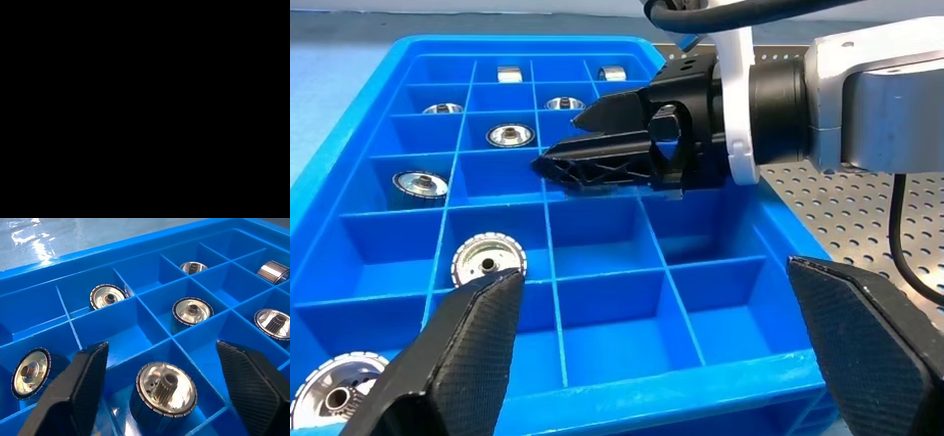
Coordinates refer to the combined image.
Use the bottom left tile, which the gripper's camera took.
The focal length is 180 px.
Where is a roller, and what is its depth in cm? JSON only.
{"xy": [166, 393], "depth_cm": 9.9}
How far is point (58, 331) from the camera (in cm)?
13.5
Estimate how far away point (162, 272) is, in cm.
20.4
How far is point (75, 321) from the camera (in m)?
0.137
